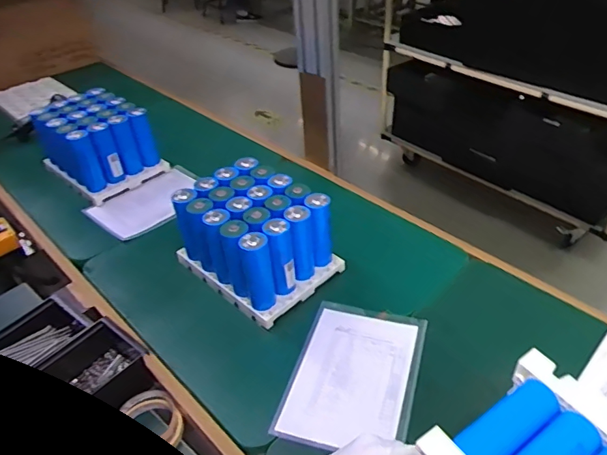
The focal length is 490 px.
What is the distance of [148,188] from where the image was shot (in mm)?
1120

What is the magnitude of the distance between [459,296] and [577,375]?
215 millimetres

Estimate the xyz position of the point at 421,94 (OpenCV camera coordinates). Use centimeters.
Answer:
(58.4, -65.8, 239.2)

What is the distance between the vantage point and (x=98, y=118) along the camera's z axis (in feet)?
3.491

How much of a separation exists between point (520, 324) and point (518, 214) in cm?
167.6

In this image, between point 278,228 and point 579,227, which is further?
point 579,227

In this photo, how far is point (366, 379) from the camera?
0.677m

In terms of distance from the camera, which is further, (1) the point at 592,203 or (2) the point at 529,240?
(2) the point at 529,240

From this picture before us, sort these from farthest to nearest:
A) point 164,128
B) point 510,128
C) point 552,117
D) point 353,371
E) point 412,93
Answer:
point 412,93
point 510,128
point 552,117
point 164,128
point 353,371

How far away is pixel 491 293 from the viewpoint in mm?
790

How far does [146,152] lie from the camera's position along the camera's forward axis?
43.34 inches

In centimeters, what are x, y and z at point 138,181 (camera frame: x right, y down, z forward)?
(-36.2, -10.1, 111.3)

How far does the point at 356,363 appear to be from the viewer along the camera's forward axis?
0.699m

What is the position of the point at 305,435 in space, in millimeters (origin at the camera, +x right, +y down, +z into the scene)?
(3, 261, 620)

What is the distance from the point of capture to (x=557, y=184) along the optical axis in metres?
2.040

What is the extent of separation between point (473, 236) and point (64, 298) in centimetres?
212.5

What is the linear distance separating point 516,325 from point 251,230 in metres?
0.435

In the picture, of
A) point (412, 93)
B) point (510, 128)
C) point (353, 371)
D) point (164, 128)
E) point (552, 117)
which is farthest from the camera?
point (412, 93)

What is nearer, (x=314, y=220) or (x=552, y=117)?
(x=314, y=220)

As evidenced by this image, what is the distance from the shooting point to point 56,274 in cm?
112.2

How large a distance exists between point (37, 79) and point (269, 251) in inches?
56.52

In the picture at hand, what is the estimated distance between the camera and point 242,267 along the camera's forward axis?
2.370 ft

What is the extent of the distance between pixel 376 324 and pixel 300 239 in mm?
175
